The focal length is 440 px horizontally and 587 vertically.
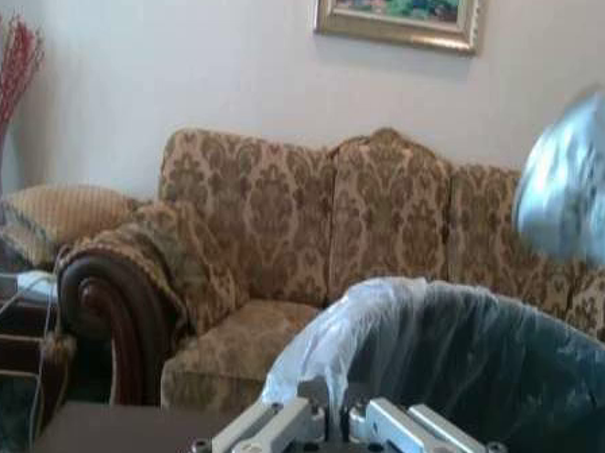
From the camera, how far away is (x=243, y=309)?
170.6cm

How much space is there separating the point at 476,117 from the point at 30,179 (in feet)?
7.365

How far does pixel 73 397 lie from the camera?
1452 mm

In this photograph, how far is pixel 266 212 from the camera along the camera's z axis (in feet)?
6.280

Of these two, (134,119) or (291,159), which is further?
(134,119)

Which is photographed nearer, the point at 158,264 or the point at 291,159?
the point at 158,264

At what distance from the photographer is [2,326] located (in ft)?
4.672

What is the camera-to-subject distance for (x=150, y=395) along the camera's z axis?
1.356 meters

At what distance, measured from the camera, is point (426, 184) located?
197.8 centimetres

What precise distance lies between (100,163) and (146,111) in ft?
0.991

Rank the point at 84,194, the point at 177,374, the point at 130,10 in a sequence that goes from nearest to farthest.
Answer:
the point at 177,374 < the point at 84,194 < the point at 130,10

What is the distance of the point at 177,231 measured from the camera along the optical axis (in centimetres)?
151.4

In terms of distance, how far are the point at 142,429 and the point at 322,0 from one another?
1.768 m

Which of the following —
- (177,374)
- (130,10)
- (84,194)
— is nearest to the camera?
(177,374)

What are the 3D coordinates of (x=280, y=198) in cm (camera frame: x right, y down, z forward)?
(-10.0, -9.2, 192.5)

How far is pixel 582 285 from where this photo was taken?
1935 mm

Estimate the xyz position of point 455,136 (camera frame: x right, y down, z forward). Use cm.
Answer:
(78.3, -34.7, 225.4)

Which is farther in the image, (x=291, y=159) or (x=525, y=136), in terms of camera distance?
(x=525, y=136)

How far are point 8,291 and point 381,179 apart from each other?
1457 mm

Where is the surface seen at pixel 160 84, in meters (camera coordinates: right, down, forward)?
(-0.700, -0.524, 2.180)

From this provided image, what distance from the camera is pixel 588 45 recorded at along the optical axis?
2.231 meters

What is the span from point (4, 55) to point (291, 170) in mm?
1398

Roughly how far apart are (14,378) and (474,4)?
228.3 cm
